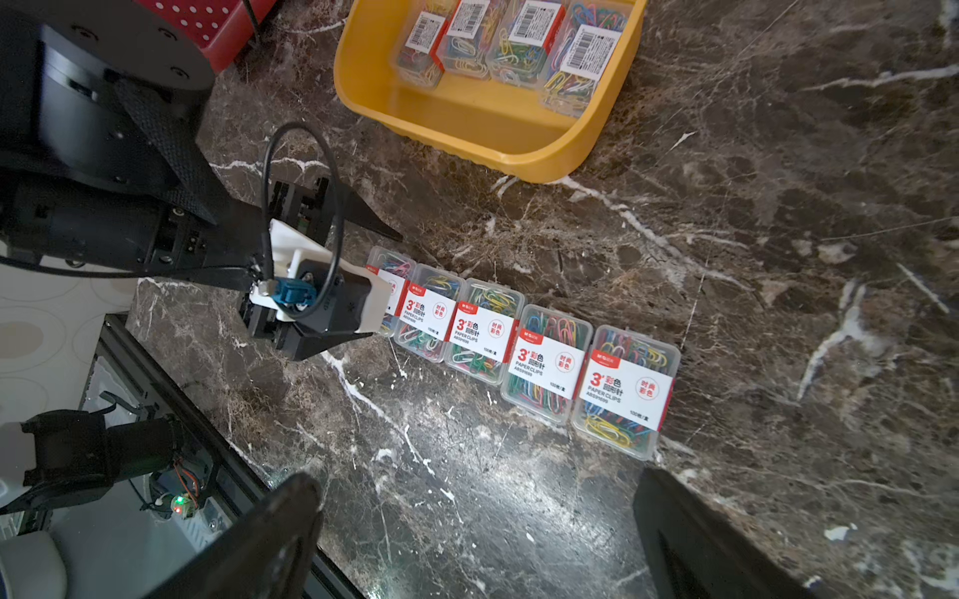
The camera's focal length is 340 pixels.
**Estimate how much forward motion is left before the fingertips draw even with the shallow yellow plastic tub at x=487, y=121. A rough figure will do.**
11 in more.

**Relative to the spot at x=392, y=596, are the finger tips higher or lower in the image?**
In the image, the finger tips appear higher than the spot at x=392, y=596.

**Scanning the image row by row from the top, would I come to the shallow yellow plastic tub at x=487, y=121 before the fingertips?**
Yes.

